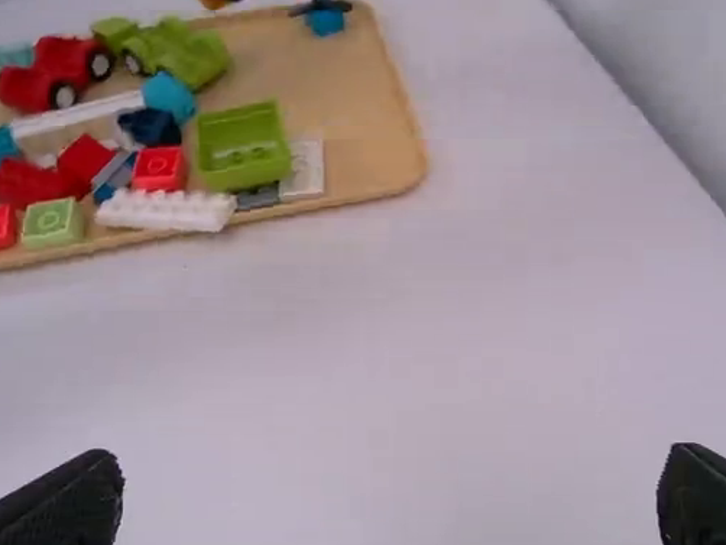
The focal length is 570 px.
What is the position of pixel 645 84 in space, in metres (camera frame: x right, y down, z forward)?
(0.244, -0.163, 0.475)

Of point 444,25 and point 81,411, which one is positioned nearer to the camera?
point 81,411

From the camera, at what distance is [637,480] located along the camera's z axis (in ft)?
0.963

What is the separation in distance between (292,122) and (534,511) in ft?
1.133

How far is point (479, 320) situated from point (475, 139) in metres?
0.168

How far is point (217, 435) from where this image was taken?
12.93 inches

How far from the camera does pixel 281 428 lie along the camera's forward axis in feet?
1.074

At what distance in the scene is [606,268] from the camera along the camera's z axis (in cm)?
37.2

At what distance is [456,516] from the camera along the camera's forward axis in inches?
11.49

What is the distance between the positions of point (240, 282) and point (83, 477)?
0.306 meters

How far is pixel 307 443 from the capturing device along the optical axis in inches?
12.66

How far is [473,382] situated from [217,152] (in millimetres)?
251

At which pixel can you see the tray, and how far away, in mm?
(370, 136), 459 mm

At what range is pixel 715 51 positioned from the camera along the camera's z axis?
394 millimetres

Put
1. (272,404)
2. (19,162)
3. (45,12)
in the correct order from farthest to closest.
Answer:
(45,12) > (19,162) > (272,404)

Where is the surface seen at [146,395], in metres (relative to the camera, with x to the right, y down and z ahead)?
(-0.130, 0.074, 0.347)

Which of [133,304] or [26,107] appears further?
[26,107]

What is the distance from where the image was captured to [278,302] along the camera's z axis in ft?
1.239
